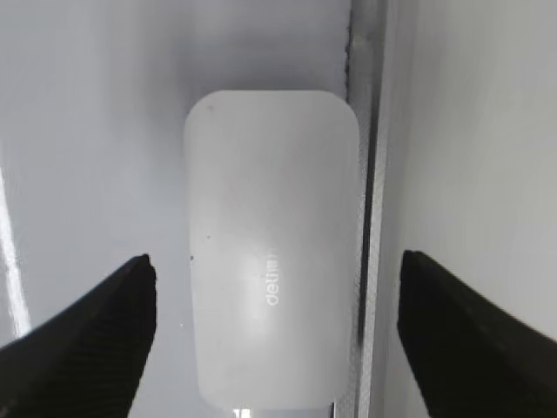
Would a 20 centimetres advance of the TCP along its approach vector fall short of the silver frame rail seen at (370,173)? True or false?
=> False.
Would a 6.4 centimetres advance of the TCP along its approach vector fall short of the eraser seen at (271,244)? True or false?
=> False.
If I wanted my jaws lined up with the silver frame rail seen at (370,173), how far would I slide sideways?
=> Right by 44 millimetres.
